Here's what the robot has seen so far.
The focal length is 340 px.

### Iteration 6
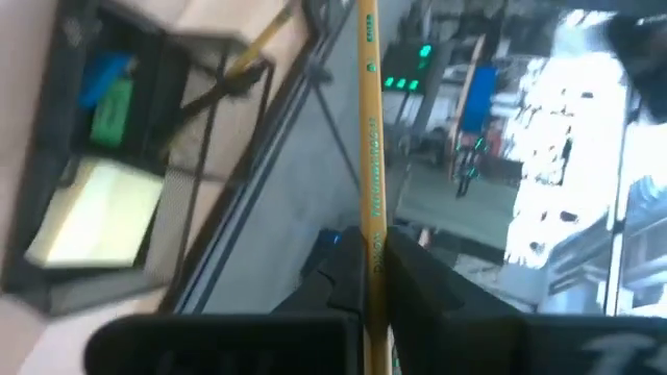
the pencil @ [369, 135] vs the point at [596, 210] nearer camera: pencil @ [369, 135]
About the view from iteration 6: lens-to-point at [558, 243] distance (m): 2.96

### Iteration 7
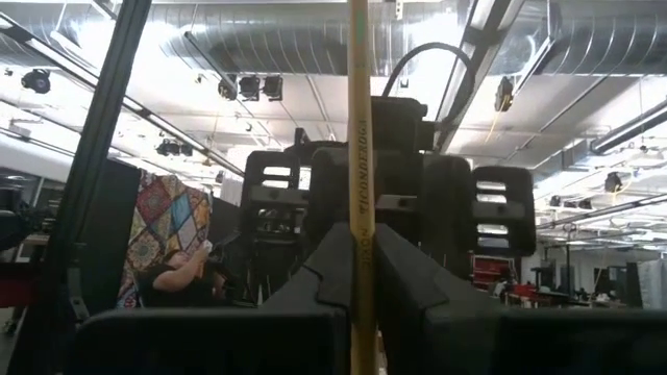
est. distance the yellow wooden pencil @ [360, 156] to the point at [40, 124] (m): 5.19
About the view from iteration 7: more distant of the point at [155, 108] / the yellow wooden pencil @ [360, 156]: point at [155, 108]
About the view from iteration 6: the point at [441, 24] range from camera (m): 3.79
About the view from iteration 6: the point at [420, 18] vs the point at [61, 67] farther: point at [420, 18]
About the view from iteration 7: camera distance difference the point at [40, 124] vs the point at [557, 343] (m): 3.89
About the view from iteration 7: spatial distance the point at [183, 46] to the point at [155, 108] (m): 1.73
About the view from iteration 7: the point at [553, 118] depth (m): 3.73
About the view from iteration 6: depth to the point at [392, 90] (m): 3.37
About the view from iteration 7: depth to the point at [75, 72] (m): 3.07
